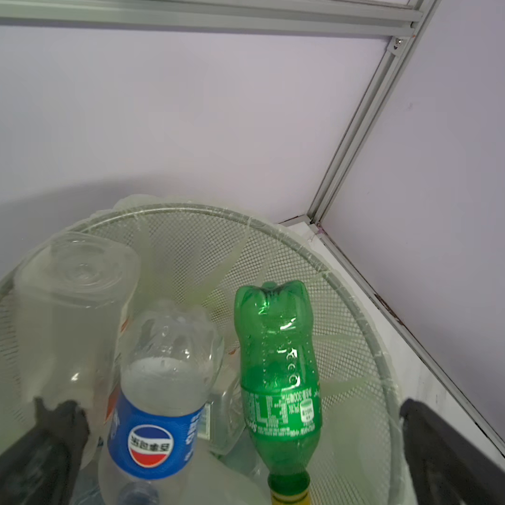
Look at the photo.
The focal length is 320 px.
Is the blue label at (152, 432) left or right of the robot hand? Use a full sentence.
With respect to the fingers, the blue label at (152, 432) is located on the left.
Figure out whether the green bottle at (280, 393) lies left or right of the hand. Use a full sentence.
With respect to the fingers, the green bottle at (280, 393) is located on the right.
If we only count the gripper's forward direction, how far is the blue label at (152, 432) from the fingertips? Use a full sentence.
The fingertips would come level with the blue label at (152, 432) after a forward move of 47 millimeters.
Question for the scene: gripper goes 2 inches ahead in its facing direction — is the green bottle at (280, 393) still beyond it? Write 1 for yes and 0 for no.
1
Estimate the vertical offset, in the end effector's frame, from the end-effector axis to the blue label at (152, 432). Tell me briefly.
Move 76 millimeters down.
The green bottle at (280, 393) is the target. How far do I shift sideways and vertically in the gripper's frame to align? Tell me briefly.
Shift 23 millimeters right and 102 millimeters down.
